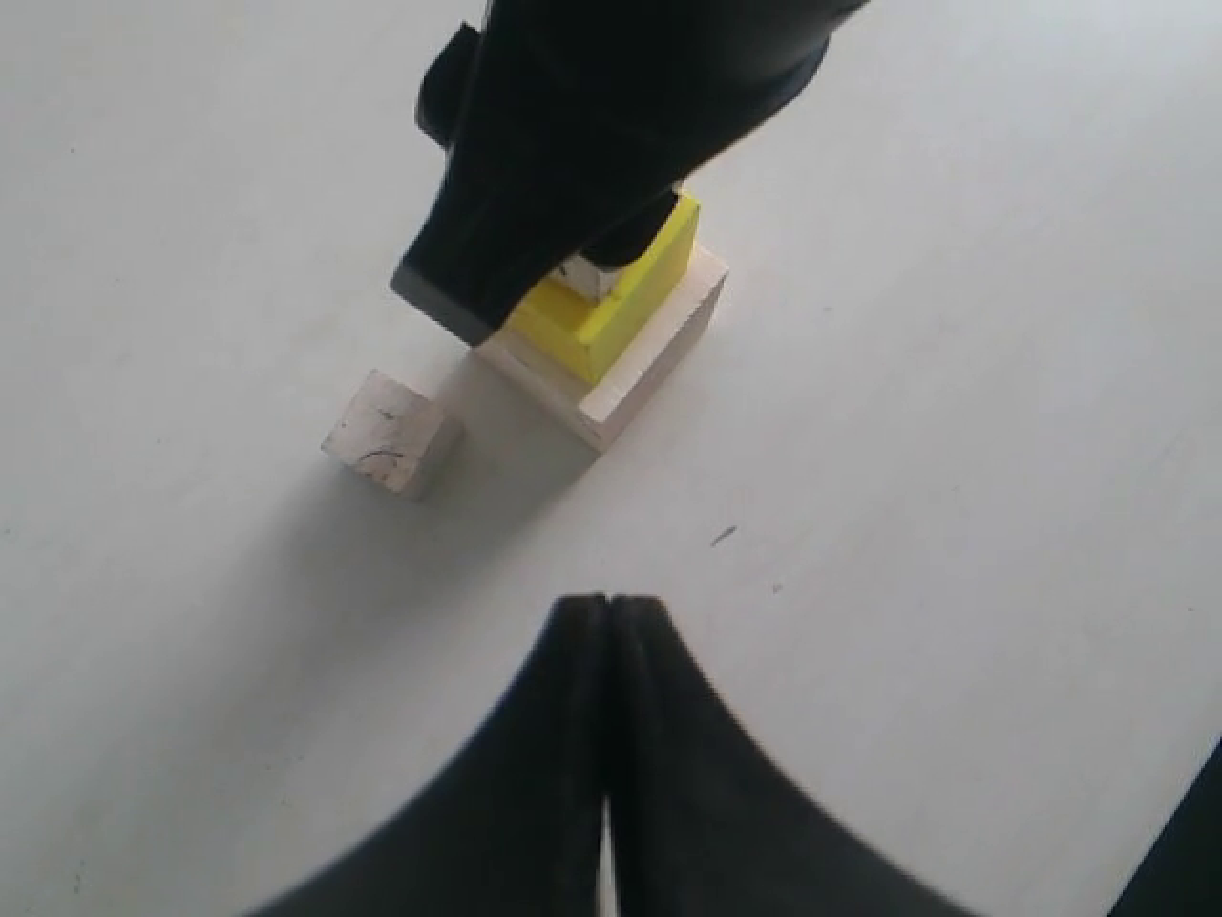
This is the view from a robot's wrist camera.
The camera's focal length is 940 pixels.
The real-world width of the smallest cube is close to 4.8 cm.
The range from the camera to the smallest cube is 38.7 cm.
